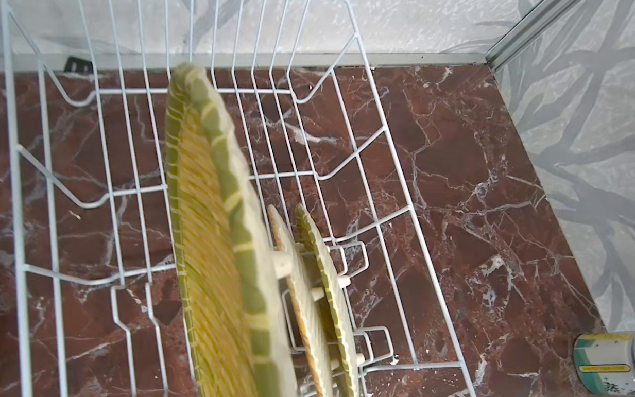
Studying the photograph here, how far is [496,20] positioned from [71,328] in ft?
2.592

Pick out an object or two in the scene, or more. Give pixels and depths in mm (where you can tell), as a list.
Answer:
- small printed tin (628,362): 475 mm
- white wire dish rack (18,221)

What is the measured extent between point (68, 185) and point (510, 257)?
0.601 m

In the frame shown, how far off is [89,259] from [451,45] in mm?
687

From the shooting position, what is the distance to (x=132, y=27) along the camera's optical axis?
1.341 ft

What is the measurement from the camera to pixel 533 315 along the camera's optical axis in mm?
535

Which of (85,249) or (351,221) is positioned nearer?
(85,249)

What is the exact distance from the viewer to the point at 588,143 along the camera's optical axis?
2.154ft

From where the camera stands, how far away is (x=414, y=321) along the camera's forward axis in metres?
0.448

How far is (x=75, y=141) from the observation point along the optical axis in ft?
1.172

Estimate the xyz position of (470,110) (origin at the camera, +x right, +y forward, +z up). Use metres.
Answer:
(0.266, 0.649, 0.141)

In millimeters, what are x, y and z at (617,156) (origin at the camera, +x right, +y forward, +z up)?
(495, 625, 62)

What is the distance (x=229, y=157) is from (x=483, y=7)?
700 millimetres

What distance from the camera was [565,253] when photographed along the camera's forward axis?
2.012 ft

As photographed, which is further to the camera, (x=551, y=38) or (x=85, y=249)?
(x=551, y=38)

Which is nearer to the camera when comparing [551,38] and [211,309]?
[211,309]

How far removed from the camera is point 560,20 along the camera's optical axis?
677mm

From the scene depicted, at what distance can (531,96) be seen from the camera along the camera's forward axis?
2.403 feet
